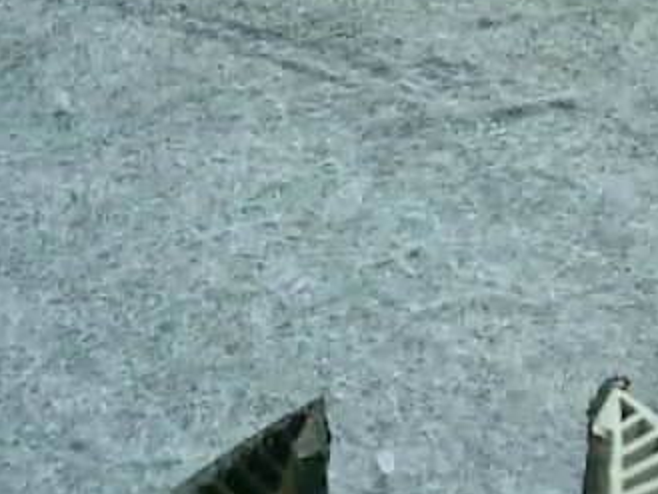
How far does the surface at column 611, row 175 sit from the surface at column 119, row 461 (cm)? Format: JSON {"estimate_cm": 12.7}
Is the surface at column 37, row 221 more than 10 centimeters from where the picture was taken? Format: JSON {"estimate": true}
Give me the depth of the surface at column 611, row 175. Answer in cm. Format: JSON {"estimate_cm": 20.7}
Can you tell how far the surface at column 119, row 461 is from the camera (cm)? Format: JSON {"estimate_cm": 19.6}
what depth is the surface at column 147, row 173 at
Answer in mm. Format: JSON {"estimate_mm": 226}
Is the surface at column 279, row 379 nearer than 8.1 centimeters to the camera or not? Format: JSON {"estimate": false}
